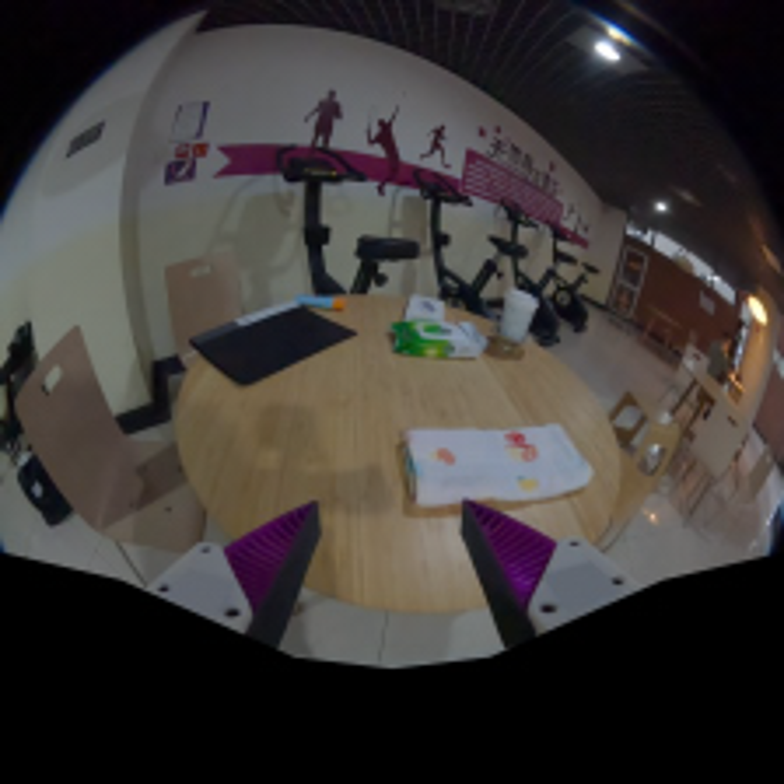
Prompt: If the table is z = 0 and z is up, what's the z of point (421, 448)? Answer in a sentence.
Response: Measured up from the table, point (421, 448) is at 2.1 cm.

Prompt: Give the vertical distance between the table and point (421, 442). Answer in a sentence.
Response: Measured up from the table, point (421, 442) is at 2.1 cm.

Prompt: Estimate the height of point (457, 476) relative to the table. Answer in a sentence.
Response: Measured up from the table, point (457, 476) is at 2.1 cm.

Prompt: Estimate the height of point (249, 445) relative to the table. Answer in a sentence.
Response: Point (249, 445) is 0.0 cm above the table.

